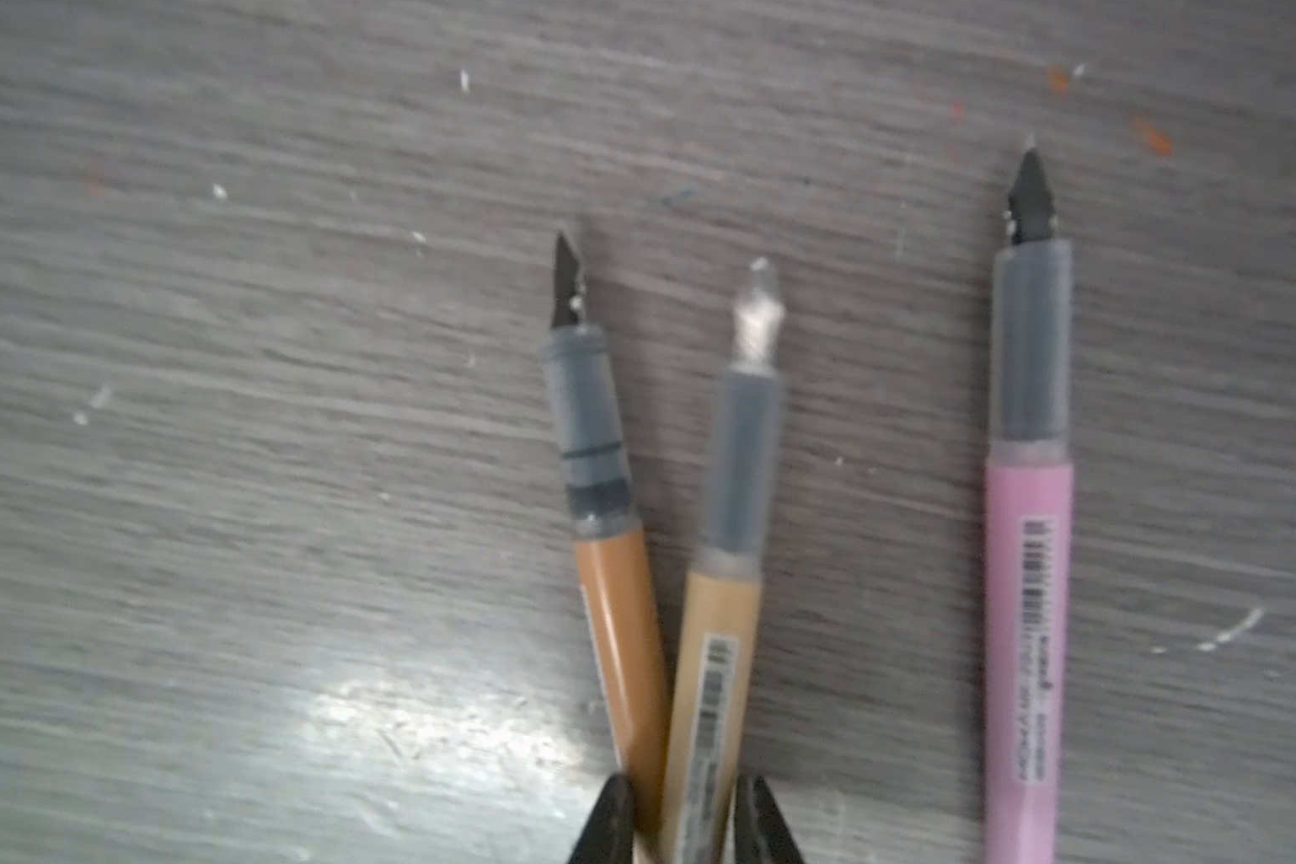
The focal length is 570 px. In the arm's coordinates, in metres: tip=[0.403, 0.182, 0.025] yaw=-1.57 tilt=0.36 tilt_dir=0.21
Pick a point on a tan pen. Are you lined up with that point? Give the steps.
Tan pen: at (727, 580)
Going straight down, the gripper lands at: (688, 763)
Error right in the picture ≈ 0.007 m
Error up in the picture ≈ 0.036 m
Picture right, in the arm's axes = (cos(yaw), sin(yaw)) = (cos(-1.57), sin(-1.57)) = (0.001, -1.000)
Picture up, in the arm's axes = (-sin(yaw), cos(yaw)) = (1.000, 0.001)
Move = error right × picture right + error up × picture up = 0.007 × (0.001, -1.000) + 0.036 × (1.000, 0.001) = (0.036, -0.007) m
New position = tip + move = (0.403, 0.182) + (0.036, -0.007) = (0.439, 0.175) m
Length of the move = √(0.036² + (-0.007)²) = 0.037 m
Lined up (within 0.02 m)? 0.037 ≥ 0.02, so no
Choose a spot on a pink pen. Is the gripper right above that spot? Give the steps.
Pink pen: at (1025, 533)
Going straight down, the gripper lands at: (688, 763)
Error right in the picture ≈ 0.053 m
Error up in the picture ≈ 0.042 m
Picture right, in the arm's axes = (cos(yaw), sin(yaw)) = (cos(-1.57), sin(-1.57)) = (0.001, -1.000)
Picture up, in the arm's axes = (-sin(yaw), cos(yaw)) = (1.000, 0.001)
Move = error right × picture right + error up × picture up = 0.053 × (0.001, -1.000) + 0.042 × (1.000, 0.001) = (0.042, -0.053) m
New position = tip + move = (0.403, 0.182) + (0.042, -0.053) = (0.445, 0.129) m
Length of the move = √(0.042² + (-0.053)²) = 0.068 m
Lined up (within 0.02 m)? 0.068 ≥ 0.02, so no
